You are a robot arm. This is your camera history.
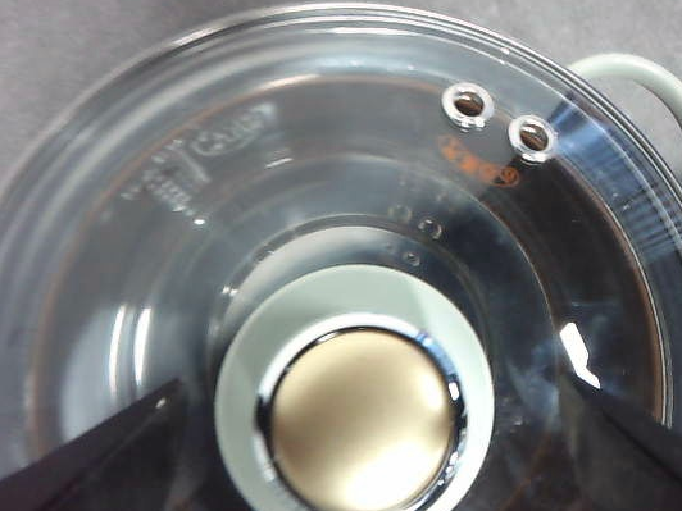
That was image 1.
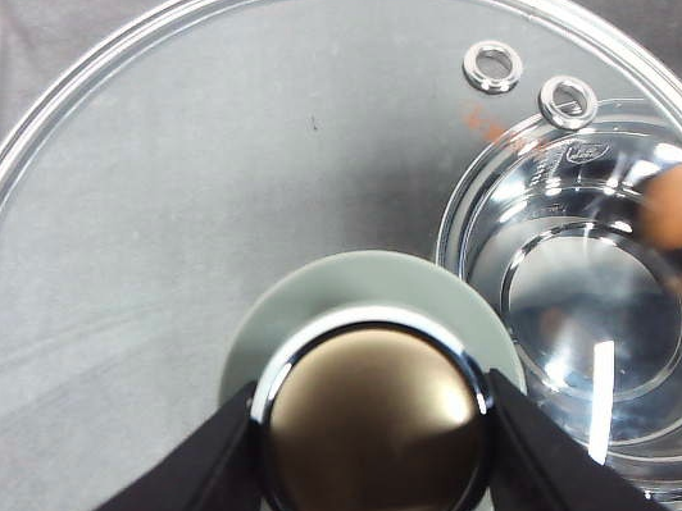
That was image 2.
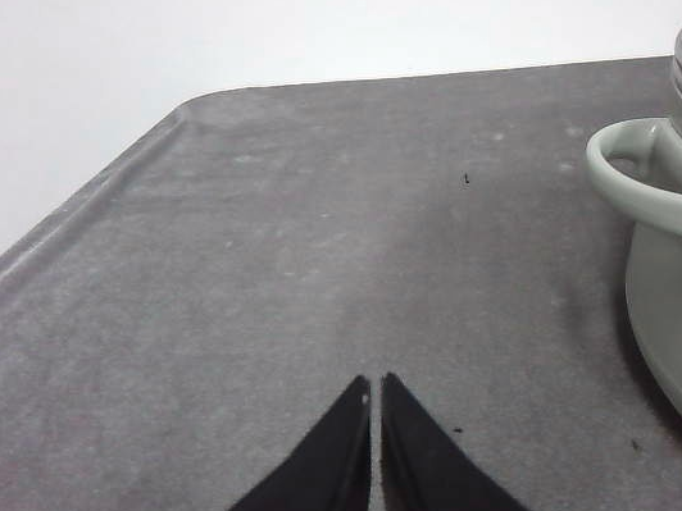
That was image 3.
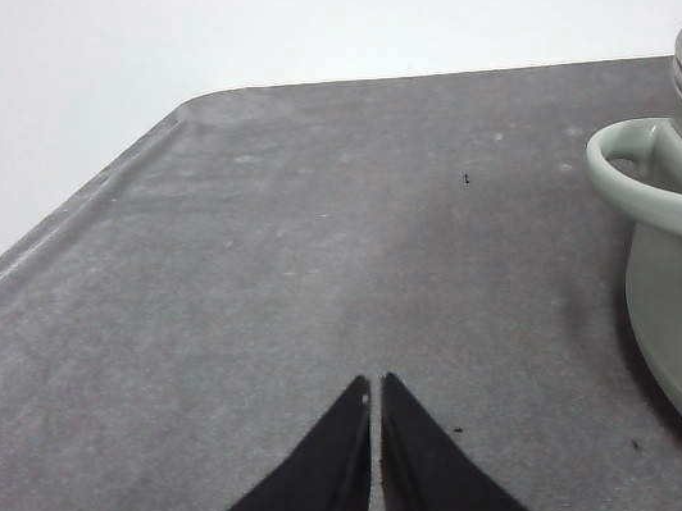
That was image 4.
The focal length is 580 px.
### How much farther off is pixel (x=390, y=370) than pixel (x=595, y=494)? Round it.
8 cm

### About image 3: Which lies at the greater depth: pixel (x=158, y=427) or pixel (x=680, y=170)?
pixel (x=158, y=427)

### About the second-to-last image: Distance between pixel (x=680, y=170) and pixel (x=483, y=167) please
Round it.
30 cm

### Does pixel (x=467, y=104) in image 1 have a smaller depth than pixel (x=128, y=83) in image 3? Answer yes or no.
yes

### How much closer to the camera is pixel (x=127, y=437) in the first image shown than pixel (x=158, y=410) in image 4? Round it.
20 cm

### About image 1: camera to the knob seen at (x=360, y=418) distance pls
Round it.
12 cm

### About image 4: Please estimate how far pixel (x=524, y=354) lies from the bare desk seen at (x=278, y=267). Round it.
18 cm

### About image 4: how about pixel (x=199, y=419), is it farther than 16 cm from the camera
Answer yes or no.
yes

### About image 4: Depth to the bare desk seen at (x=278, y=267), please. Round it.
40 cm

